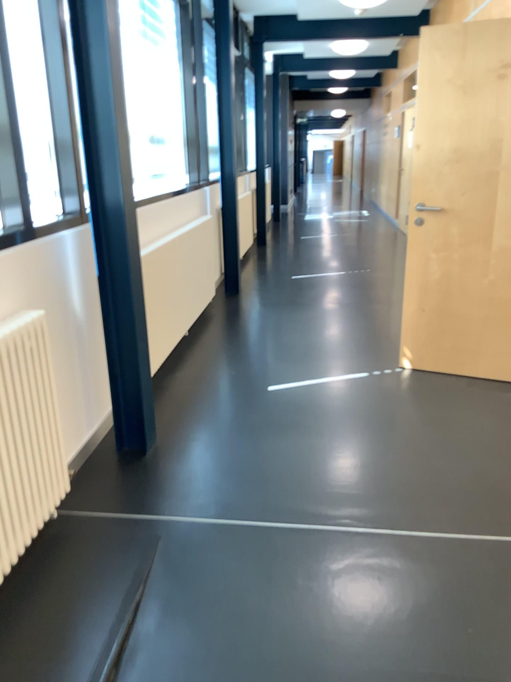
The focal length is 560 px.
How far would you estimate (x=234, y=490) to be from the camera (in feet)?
7.94

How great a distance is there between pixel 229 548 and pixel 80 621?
56 centimetres

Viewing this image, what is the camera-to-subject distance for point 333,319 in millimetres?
4703

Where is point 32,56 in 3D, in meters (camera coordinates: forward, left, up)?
(2.36, 0.94, 1.17)

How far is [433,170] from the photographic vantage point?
325 centimetres

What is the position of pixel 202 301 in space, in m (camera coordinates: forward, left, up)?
(4.77, 0.44, 0.28)

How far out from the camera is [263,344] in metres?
4.23

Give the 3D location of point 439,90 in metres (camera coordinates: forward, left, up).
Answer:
(3.13, -1.03, 1.36)

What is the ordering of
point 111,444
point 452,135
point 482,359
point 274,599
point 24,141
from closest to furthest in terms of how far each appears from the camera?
point 274,599, point 24,141, point 111,444, point 452,135, point 482,359

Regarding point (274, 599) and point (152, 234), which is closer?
point (274, 599)

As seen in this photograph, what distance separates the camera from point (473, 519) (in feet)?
7.12

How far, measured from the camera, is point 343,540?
2.08m

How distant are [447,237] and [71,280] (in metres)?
2.17

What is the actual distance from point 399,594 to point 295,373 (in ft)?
6.41

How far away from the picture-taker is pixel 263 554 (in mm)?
2031

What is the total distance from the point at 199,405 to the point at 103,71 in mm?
1826

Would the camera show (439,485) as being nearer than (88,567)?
No

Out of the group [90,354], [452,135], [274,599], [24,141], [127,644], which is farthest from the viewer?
[452,135]

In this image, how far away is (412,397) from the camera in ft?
10.8

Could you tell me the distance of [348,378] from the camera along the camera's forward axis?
11.8ft

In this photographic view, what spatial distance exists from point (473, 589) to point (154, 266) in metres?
2.47

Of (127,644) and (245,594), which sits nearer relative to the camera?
(127,644)

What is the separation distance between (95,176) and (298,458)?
1561 millimetres
